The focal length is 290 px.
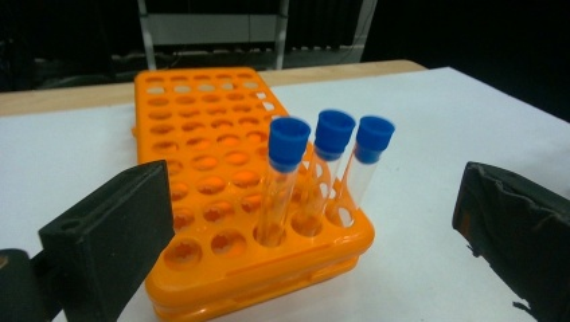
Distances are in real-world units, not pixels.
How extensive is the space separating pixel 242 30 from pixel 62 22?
2.823ft

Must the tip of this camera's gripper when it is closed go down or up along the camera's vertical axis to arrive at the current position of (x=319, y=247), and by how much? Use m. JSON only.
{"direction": "down", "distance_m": 0.039}

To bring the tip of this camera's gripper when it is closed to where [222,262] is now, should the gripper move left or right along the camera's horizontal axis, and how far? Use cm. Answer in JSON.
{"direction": "left", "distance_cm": 4.0}

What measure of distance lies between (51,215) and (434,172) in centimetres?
33.7

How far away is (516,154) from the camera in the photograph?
0.351 metres

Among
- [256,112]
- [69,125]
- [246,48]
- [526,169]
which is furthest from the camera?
[246,48]

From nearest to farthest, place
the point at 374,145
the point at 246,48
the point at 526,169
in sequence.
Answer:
the point at 374,145 < the point at 526,169 < the point at 246,48

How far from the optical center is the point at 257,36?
1.733 metres

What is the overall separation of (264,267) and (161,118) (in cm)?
15.7

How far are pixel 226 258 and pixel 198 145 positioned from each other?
0.327 ft

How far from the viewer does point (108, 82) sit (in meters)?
1.608

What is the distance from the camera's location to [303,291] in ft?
0.607

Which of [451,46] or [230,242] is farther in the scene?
[451,46]

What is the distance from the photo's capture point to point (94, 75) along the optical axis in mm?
1604

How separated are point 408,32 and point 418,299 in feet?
4.301

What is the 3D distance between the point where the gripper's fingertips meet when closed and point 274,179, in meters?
0.020

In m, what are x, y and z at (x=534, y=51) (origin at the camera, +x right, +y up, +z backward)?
(0.719, 0.318, -0.836)

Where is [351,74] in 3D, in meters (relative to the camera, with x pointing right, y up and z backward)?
(0.122, 0.161, -0.539)

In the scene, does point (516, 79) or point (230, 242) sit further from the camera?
point (516, 79)

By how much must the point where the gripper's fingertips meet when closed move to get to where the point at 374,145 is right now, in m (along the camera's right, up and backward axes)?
(0.032, 0.015, -0.021)

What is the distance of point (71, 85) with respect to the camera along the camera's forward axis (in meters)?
1.504

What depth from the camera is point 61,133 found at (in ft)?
0.903

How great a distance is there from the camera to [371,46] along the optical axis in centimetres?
146.5

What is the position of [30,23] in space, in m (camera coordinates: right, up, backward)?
(-1.242, 0.675, -1.415)

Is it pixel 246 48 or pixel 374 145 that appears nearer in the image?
pixel 374 145

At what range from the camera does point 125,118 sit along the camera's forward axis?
1.010 ft

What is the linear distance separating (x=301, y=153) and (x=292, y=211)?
6.5cm
